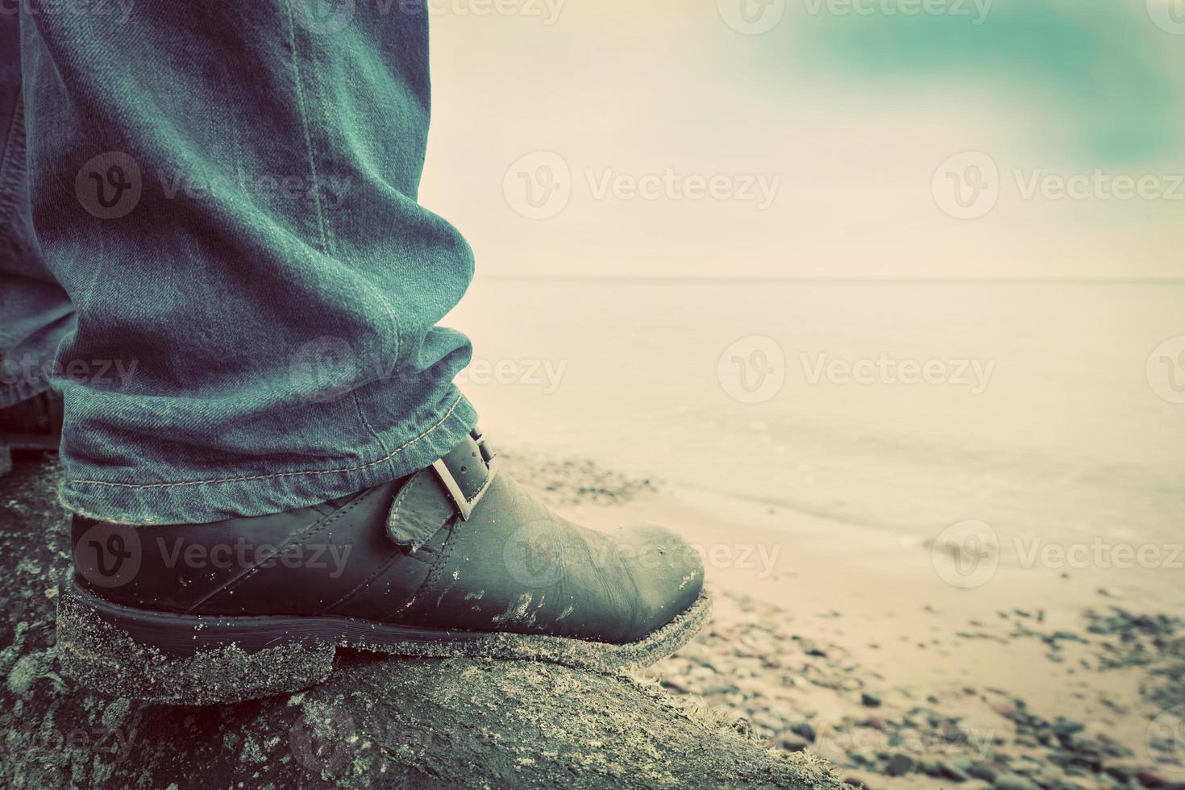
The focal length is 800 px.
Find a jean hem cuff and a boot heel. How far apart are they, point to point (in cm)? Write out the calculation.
Jean hem cuff: at (272, 487), depth ≈ 35.6 cm
Boot heel: at (168, 671), depth ≈ 35.8 cm
Gap across the image ≈ 9.5 cm
Depth gap = 35.8 − 35.6 = 0.2 cm
Total distance = √(gap across the image² + depth gap²) = √(9.5² + 0.2²) = 9.5 cm
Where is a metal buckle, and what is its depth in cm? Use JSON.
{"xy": [456, 488], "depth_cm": 40.0}
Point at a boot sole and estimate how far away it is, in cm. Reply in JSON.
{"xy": [294, 648], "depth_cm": 37.4}
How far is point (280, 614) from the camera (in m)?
0.376
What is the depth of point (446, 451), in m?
0.388
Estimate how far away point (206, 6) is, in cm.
32.5
